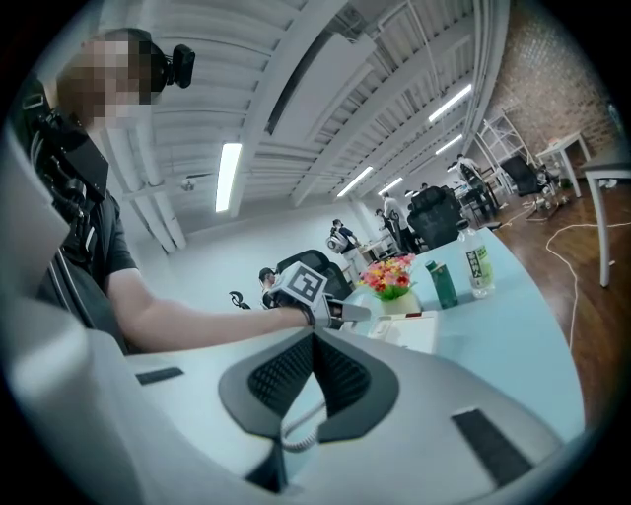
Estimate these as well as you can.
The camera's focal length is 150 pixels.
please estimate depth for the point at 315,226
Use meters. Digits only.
3.92

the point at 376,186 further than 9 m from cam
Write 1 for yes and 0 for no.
0

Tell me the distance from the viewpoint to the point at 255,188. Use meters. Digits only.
2.88

